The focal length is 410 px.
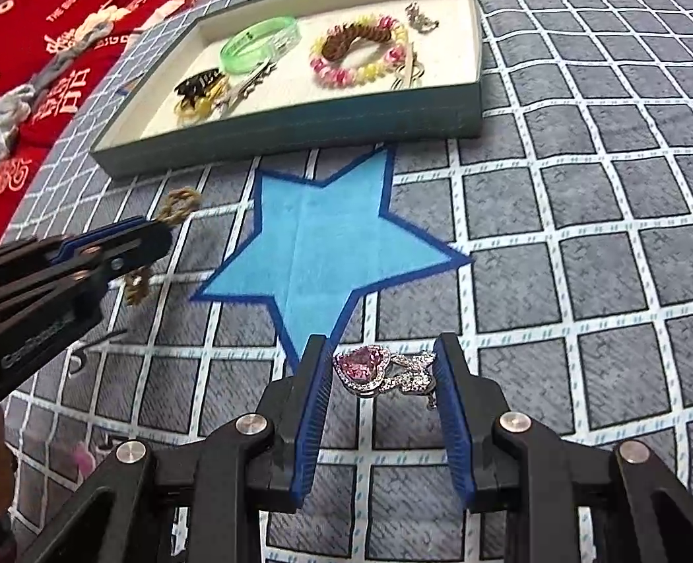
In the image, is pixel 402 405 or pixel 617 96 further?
pixel 617 96

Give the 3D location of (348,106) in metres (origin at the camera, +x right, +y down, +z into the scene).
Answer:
(0.000, -0.087, 0.191)

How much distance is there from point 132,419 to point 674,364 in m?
0.24

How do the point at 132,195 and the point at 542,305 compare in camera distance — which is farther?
the point at 132,195

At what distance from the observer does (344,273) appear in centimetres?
17.9

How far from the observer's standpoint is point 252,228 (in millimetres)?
211

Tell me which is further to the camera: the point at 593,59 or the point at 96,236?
the point at 593,59

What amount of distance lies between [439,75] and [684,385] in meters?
0.22

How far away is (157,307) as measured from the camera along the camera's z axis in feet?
0.67

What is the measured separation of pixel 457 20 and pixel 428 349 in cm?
25.5

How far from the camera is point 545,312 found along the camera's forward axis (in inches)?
5.57

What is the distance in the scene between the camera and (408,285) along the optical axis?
0.548 feet

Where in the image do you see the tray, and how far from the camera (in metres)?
(286,142), 0.223 metres

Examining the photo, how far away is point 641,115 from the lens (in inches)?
6.62

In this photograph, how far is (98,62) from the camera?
92.0 centimetres

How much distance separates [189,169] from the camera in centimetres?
25.8

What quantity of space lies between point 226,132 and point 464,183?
14.0cm

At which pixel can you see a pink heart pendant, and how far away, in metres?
(365, 367), 0.125 metres

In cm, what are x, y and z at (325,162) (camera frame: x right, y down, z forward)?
(-1.2, -6.6, 21.8)
